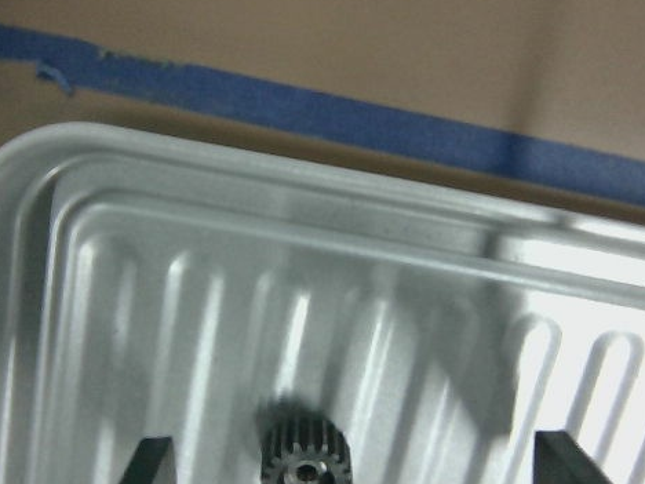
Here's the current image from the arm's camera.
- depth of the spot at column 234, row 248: 14.6 centimeters
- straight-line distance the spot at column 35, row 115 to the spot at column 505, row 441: 13.6 centimeters
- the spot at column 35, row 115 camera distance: 13.8 centimeters
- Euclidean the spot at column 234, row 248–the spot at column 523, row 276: 6.7 centimeters
